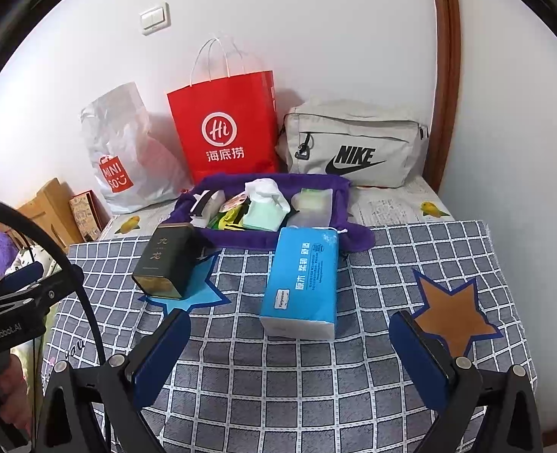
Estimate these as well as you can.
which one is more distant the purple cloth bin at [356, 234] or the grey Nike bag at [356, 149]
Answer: grey Nike bag
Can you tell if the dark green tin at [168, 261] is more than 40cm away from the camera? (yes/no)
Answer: No.
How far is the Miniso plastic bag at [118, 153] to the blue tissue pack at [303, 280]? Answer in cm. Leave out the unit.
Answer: 49.2
